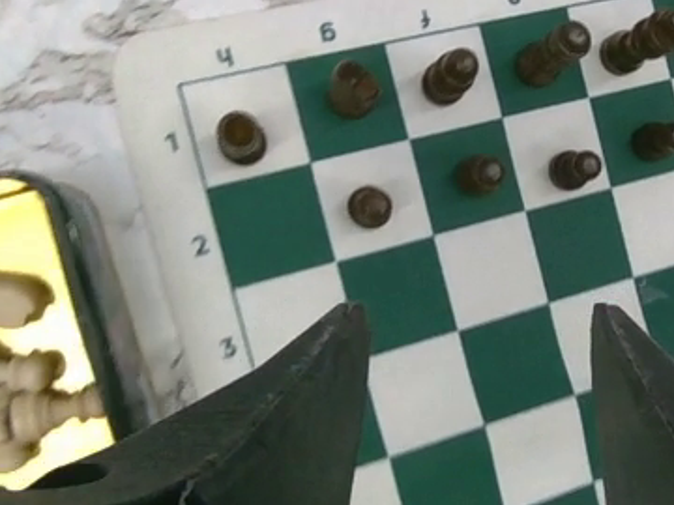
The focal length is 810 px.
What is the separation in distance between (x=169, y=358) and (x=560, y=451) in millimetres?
148

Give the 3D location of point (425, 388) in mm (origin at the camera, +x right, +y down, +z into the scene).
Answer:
(34, 51, 305)

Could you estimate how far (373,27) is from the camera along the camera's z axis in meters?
0.304

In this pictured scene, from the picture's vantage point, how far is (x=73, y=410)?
0.946 feet

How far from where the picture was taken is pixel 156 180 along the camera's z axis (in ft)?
0.988

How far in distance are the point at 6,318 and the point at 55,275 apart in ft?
0.070

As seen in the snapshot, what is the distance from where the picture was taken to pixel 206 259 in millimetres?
302

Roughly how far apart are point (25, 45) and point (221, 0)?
6.6 cm

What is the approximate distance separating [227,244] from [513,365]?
0.115m

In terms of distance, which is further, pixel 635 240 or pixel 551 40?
pixel 635 240

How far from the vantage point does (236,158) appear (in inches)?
11.55

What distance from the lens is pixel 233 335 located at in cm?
30.2

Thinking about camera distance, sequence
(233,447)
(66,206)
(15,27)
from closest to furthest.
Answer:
(233,447) → (66,206) → (15,27)

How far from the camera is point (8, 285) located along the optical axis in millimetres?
283

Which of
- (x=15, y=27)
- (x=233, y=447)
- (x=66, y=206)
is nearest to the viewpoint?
(x=233, y=447)

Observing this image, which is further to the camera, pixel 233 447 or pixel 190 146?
pixel 190 146

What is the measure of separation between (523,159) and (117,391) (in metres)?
0.162

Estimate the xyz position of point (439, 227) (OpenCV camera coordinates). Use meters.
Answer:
(0.039, -0.009, 0.306)

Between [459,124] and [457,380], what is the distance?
0.319ft

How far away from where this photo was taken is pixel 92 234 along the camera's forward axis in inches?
11.13

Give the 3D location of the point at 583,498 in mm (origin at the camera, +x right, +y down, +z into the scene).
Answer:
(96, 97, 309)

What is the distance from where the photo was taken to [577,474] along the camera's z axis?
309mm

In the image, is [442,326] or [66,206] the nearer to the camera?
[66,206]
